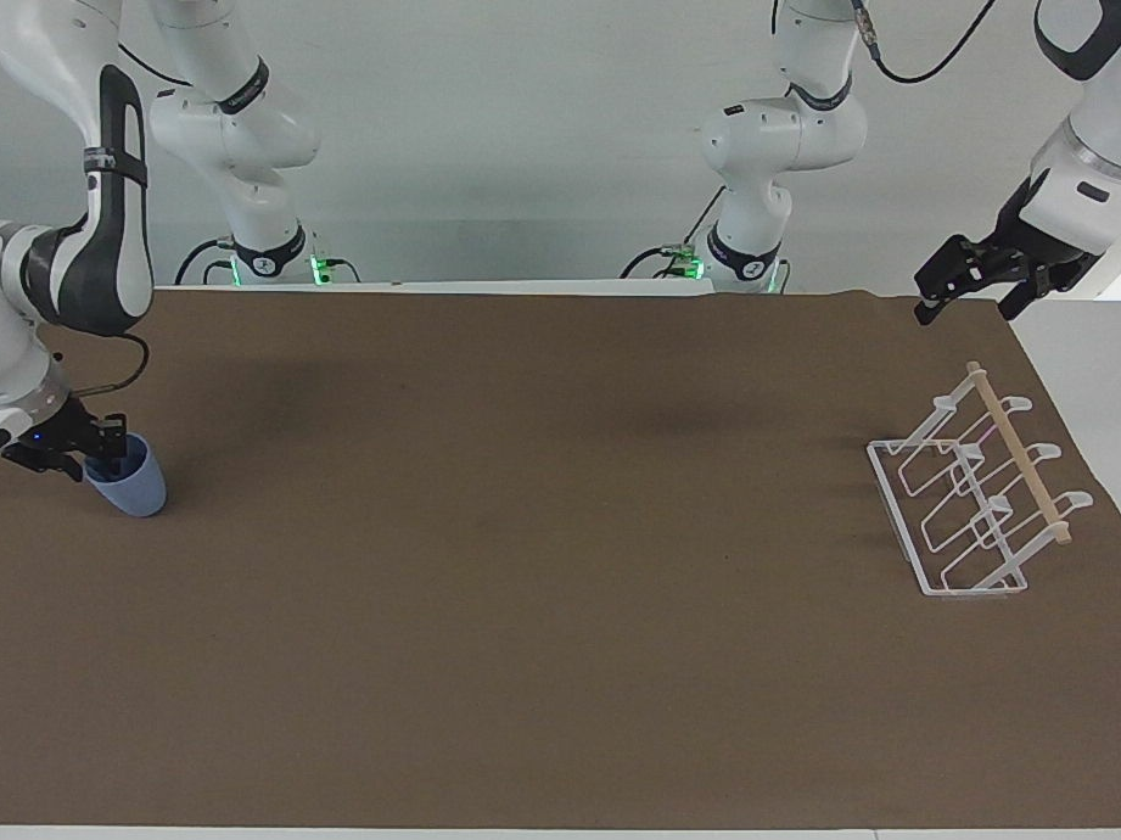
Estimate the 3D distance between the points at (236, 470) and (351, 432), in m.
0.164
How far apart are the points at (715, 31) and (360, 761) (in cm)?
149.2
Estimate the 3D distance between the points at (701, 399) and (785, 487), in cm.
18.1
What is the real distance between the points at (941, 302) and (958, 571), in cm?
42.7
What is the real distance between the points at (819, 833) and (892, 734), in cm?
14.6
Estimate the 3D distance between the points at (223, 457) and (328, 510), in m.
0.178
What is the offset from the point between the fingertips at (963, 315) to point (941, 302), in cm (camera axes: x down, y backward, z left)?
-0.5, 4.6, 4.9
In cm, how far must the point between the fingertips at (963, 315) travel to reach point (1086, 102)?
23.3
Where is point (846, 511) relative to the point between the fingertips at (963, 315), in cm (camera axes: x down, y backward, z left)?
22.2, -25.6, -0.2
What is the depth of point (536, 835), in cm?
77.7
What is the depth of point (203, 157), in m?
1.113
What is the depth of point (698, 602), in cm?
93.4
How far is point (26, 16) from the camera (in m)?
0.689
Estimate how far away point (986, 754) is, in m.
0.836
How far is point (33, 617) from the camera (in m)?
0.905
